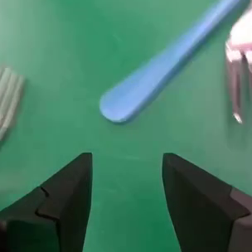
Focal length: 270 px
additional distance the blue handle at pixel 166,60 beyond point 209,220:
7.7 cm.
distance between point 210,109 and the blue handle at pixel 166,60:
3.7 cm.
estimated depth of point 175,46:
15.0 cm.
which farther point 174,77 vs point 73,250:
Point 174,77.
point 103,69 depth (from camera):
16.3 cm.
point 210,109/point 108,64 closer to camera:
Point 210,109.
